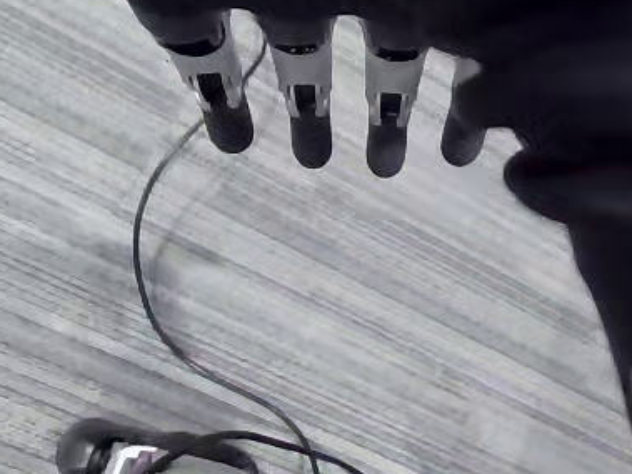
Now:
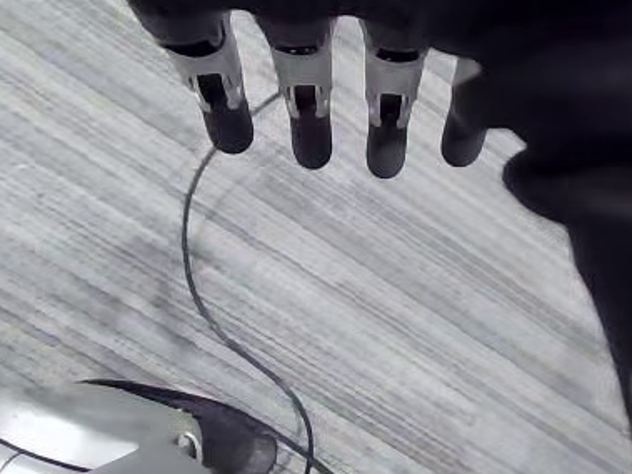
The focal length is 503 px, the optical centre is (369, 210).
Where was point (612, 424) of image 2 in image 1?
[607, 404]
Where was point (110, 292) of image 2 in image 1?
[65, 332]
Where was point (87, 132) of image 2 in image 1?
[22, 160]
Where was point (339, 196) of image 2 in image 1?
[307, 201]
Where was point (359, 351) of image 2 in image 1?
[340, 361]
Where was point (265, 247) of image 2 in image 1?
[231, 264]
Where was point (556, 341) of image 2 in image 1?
[543, 327]
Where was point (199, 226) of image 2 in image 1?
[156, 248]
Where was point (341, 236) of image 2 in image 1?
[310, 243]
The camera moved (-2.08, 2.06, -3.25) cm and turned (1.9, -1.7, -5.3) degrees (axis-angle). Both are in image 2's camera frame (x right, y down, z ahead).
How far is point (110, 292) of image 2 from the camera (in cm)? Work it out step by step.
In image 1: (65, 332)
Lens distortion: small
With the camera's turn undone = (65, 332) rotated by (-1.9, 1.7, 5.3) degrees = (72, 320)
Shift in x = 72 - 110 = -38 px
Pixels from centre = 72 - 369 = -297 px
Depth = (focal length * move right - pixels from centre * move ahead) / shift = (503 * (-2.08) - (-297) * (-3.25)) / (-38) = (-1046.24 - 965.25) / (-38) = -2011.49 / (-38) = 52.9 cm
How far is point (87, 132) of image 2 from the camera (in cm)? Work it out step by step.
In image 1: (22, 160)
Lens distortion: small
With the camera's turn undone = (22, 160) rotated by (-1.9, 1.7, 5.3) degrees = (50, 147)
Shift in x = 50 - 87 = -37 px
Pixels from centre = 50 - 369 = -319 px
Depth = (focal length * move right - pixels from centre * move ahead) / shift = (503 * (-2.08) - (-319) * (-3.25)) / (-37) = (-1046.24 - 1036.75) / (-37) = -2082.99 / (-37) = 56.3 cm
